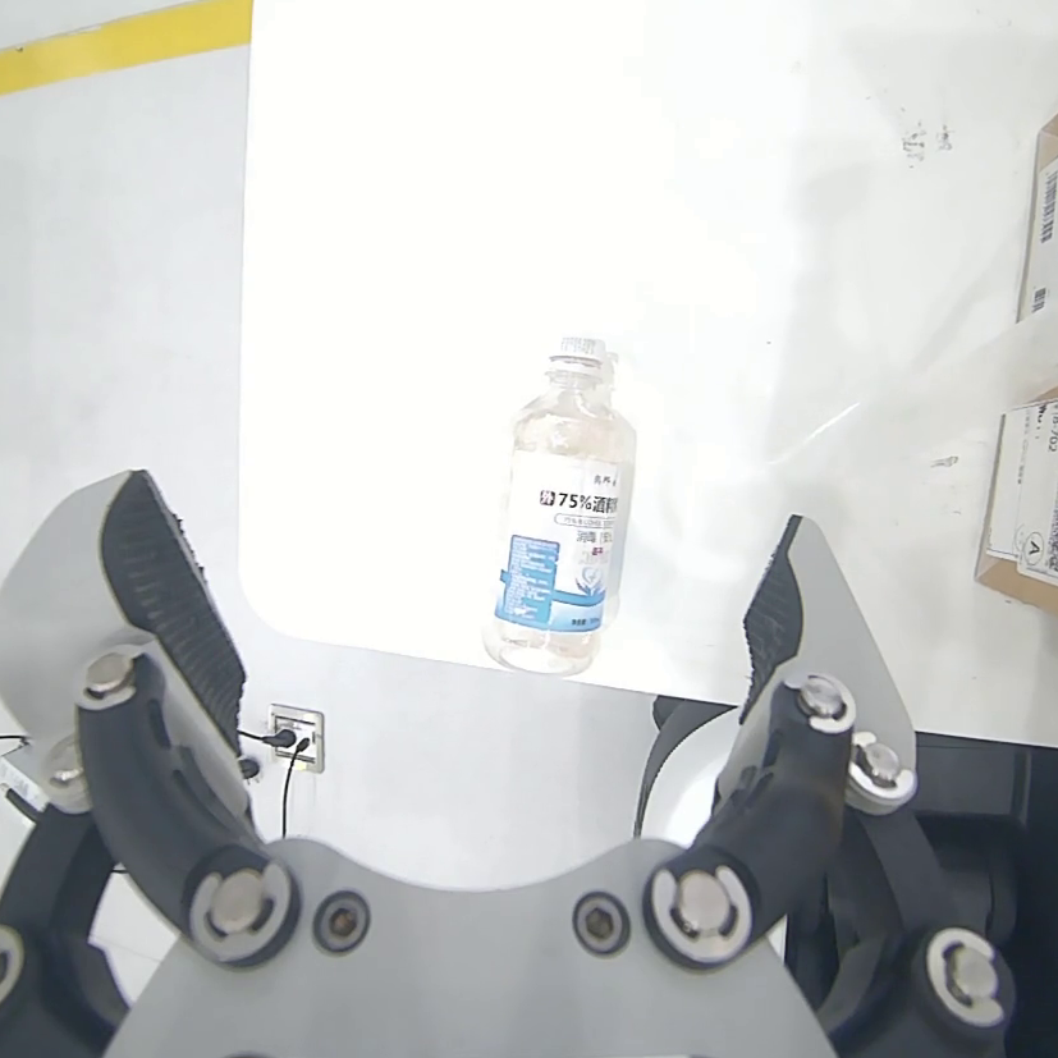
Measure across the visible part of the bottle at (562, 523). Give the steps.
Real size ≈ 17.8 cm
Edge pixels: (542, 672), (588, 338)
Apparent size = √((588 − 542)² + (672 − 338)²) = 337 px
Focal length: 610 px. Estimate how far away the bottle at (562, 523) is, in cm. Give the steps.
Distance from the camera = focal length × real size ÷ apparent size = 610 × 17.8 ÷ 337 = 32.2 cm
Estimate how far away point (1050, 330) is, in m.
0.29
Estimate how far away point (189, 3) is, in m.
1.08
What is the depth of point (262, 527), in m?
0.43
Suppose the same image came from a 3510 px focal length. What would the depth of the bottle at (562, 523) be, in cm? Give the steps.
Distance from the camera = focal length × real size ÷ apparent size = 3510 × 17.8 ÷ 337 = 185.4 cm
